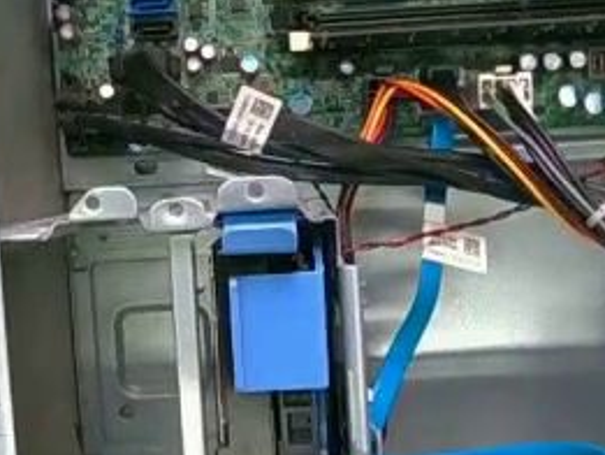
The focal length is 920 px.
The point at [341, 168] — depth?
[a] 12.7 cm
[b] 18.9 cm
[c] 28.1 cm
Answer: [c] 28.1 cm
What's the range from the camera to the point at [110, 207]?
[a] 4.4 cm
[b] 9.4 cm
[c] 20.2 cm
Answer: [c] 20.2 cm
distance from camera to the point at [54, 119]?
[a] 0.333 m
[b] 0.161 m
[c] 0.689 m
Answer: [a] 0.333 m
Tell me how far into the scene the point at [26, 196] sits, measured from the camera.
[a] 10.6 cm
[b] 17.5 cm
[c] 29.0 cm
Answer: [c] 29.0 cm
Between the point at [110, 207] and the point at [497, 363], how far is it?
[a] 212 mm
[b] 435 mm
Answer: [a] 212 mm
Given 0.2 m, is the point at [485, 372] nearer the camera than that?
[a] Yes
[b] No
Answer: [b] No
